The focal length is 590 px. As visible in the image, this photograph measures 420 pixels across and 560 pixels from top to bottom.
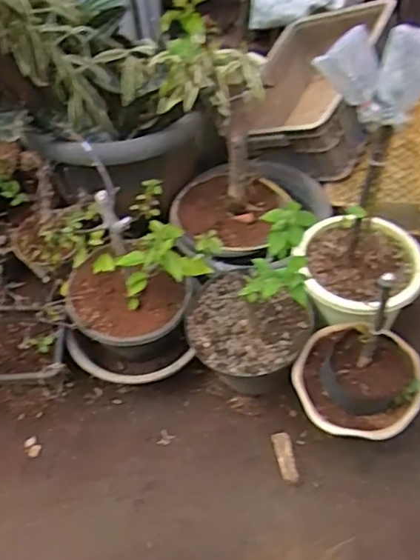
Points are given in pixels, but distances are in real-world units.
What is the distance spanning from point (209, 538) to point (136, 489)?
192 mm

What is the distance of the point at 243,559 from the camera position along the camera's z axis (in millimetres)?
1173

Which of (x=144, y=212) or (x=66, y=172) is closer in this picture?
(x=144, y=212)

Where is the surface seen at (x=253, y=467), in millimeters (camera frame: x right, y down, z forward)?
(98, 420, 1300)

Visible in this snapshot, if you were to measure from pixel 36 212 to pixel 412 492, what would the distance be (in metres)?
1.117

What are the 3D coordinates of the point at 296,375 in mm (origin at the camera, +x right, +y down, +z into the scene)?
(179, 199, 1216)

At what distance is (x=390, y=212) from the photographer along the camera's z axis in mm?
1476

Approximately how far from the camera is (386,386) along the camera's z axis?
1.161 meters

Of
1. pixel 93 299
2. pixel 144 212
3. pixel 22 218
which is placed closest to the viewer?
pixel 144 212

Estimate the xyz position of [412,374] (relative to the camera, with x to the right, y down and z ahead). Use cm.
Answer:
(40.2, 18.8, 116.8)

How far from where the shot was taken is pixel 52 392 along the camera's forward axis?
4.562ft

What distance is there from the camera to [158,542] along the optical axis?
4.001 feet

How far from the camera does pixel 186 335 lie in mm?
1307

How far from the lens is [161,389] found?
1375 millimetres

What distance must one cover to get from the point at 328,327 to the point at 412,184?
480mm

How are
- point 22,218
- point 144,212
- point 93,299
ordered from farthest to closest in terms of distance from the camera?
point 22,218, point 93,299, point 144,212

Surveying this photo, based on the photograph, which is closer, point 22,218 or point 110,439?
point 110,439

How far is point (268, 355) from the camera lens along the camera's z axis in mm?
1239

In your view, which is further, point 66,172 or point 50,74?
point 66,172

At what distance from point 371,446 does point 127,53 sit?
1.030m

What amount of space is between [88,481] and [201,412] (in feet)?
0.975

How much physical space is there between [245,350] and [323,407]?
0.663ft

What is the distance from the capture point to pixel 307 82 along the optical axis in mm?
1712
